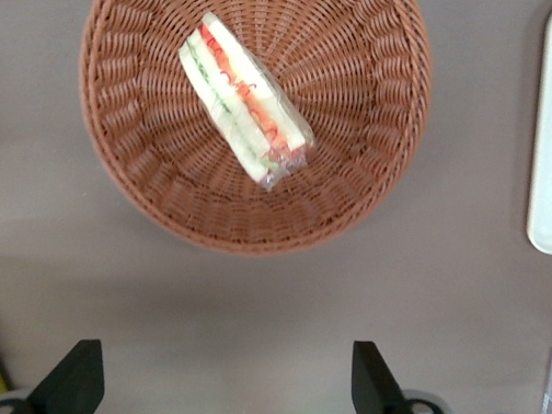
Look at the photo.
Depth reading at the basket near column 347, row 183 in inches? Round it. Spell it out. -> sixteen inches
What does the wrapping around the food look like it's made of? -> Clear plastic
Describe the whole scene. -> A round, reddish-brown woven basket holding a wrapped white-bread sandwich with red and green filling rests on a plain grey surface. Part of a white object with a rounded corner is visible at the right edge. Two black gripper fingers reach in from the bottom, with a bit of yellow at the lower left corner.
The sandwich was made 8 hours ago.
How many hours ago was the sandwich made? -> 8 hours
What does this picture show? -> A wrapped sandwich sits in a round brown woven basket on a grey surface, with two black gripper fingers at the bottom of the view.
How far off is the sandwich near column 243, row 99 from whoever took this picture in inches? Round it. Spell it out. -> twelve inches
